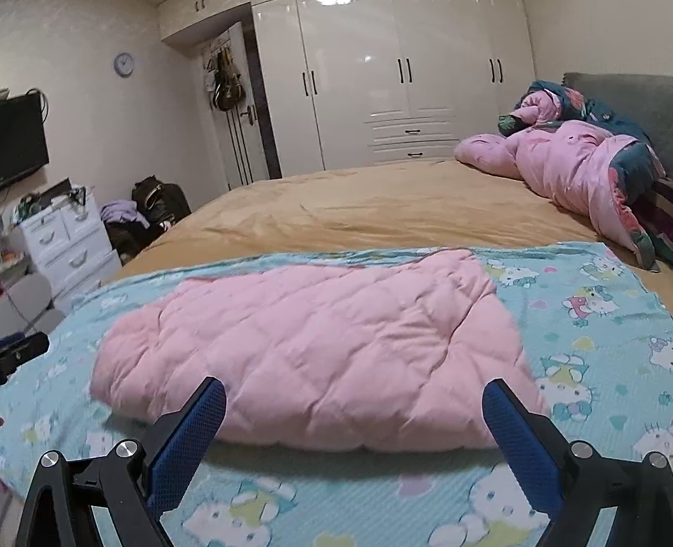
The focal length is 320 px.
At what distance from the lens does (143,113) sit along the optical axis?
2136 mm

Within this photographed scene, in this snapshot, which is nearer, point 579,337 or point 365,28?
point 579,337

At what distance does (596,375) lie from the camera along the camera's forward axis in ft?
0.906

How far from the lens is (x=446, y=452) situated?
252mm

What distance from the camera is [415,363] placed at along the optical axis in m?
0.264

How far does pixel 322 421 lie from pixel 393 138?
2624 millimetres

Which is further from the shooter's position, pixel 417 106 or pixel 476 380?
pixel 417 106

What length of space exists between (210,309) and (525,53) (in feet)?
10.091

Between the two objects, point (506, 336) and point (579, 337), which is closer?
point (506, 336)

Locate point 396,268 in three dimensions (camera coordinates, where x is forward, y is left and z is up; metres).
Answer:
(0.418, -0.079, 0.008)

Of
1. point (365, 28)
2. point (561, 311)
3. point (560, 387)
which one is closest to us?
point (560, 387)

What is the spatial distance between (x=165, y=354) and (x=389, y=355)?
0.253 metres

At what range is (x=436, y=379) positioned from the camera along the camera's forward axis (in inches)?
9.86

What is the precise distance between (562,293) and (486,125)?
2.471 meters

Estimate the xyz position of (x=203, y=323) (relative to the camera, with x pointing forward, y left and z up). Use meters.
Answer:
(0.359, 0.162, -0.058)

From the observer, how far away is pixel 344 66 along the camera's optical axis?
2.236 m

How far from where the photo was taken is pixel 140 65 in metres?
1.968

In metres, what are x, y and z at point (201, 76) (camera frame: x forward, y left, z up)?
(2.773, 1.504, 2.177)

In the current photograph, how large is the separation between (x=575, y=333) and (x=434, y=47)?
263.9 cm

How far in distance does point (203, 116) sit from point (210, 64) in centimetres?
60.3

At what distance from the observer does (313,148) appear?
8.554ft

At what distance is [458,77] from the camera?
2151 millimetres

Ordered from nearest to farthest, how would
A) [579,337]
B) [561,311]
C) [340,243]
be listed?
1. [579,337]
2. [561,311]
3. [340,243]
